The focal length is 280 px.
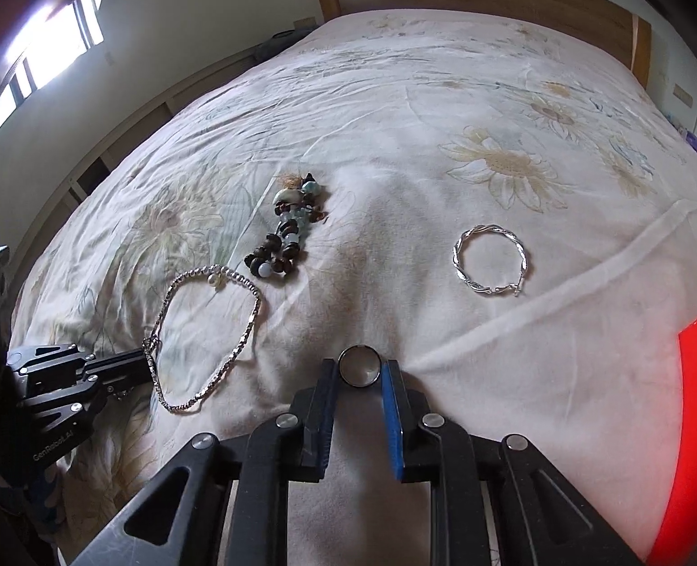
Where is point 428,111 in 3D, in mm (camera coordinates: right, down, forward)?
(68, -154, 204)

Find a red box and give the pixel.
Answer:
[693,432]

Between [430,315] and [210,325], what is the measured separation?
111mm

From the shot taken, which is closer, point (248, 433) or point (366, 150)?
point (248, 433)

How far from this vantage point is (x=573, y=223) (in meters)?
0.12

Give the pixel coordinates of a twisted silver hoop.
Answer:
[489, 259]

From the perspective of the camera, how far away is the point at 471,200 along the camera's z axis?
0.460 ft

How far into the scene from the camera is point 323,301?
4.99 inches

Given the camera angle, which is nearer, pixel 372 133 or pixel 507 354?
pixel 507 354

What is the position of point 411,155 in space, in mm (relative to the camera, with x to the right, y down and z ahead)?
(41, -87, 170)

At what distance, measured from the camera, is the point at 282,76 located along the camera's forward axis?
1.338 feet

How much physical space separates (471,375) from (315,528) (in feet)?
0.28

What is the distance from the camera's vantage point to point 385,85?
260 millimetres

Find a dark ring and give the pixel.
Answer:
(359, 366)

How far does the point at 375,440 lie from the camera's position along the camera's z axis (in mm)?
92

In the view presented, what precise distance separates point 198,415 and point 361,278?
0.10 m

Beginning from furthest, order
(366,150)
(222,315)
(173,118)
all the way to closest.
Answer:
1. (173,118)
2. (366,150)
3. (222,315)

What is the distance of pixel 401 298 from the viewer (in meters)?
0.12

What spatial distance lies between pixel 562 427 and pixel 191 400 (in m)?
0.16

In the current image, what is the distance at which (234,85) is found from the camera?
2.038 feet
